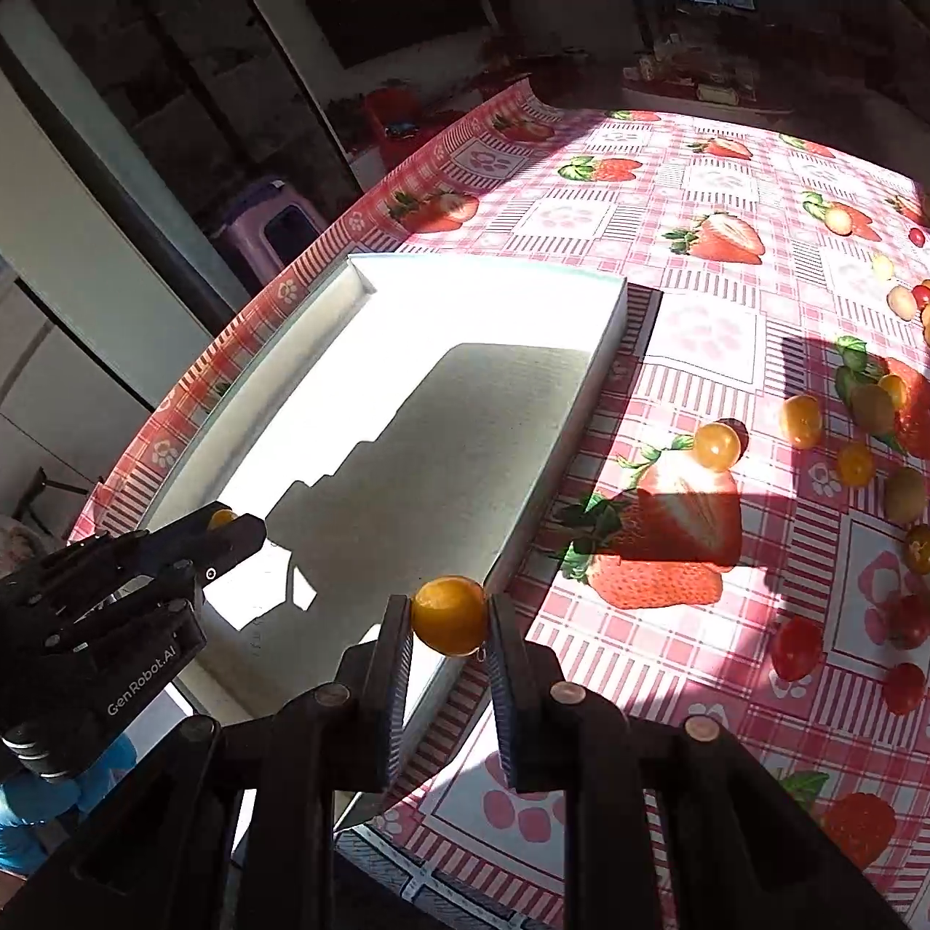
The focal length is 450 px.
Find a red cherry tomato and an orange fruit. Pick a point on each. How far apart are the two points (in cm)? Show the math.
Red cherry tomato: pixel (798, 645), depth ≈ 12.0 cm
Orange fruit: pixel (447, 612), depth ≈ 11.2 cm
Difference across the image ≈ 13.2 cm
Depth difference = 12.0 - 11.2 = 0.8 cm
Distance = sqrt(difference across the image^2 + depth difference^2) = sqrt(13.2^2 + 0.8^2) = 13.2 cm
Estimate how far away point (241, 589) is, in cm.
22.2
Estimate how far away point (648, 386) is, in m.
0.206
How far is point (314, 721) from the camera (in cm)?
7.0
